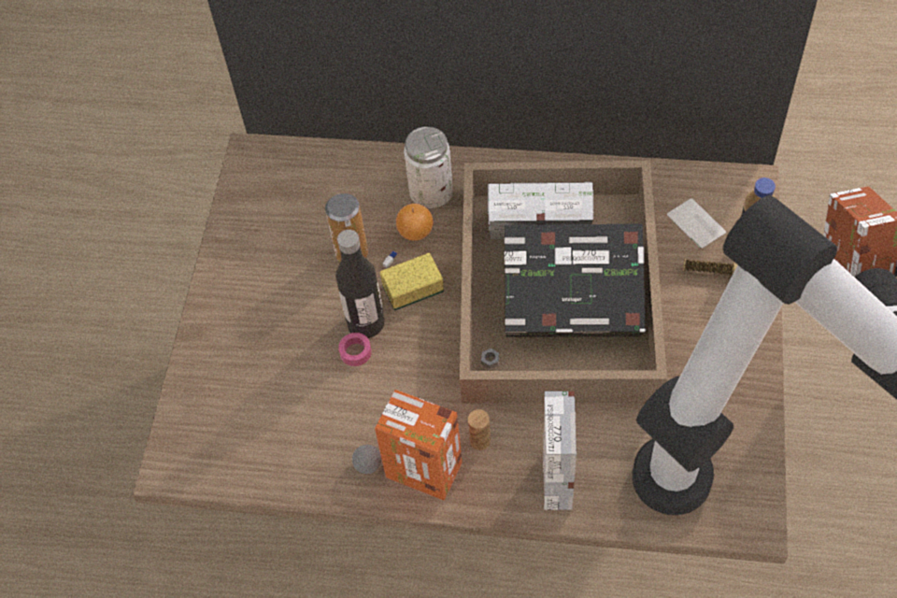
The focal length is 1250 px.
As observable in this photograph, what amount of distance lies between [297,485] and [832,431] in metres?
1.331

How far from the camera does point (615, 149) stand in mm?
2243

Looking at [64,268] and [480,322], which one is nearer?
[480,322]

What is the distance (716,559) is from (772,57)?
41.45 inches

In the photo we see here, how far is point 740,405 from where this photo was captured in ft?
6.101

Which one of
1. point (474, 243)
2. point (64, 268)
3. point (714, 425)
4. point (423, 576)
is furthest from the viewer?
point (64, 268)

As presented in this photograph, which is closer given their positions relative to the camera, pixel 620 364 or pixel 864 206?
pixel 864 206

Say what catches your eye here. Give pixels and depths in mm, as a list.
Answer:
- box [538, 205]: 1944 mm

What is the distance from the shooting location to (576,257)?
188.8cm

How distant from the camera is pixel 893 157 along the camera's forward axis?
303.8 centimetres

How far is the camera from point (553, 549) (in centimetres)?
255.5

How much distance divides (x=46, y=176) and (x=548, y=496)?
1.907m

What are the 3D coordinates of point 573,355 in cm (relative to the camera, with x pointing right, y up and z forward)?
(19.1, -8.7, 191.7)

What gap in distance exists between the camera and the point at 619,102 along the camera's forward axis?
7.003 ft

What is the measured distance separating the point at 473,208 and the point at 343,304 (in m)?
0.284

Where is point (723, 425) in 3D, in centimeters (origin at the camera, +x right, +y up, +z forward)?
(35.3, -16.2, 160.5)

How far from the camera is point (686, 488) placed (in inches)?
69.12

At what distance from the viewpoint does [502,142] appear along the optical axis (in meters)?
2.263
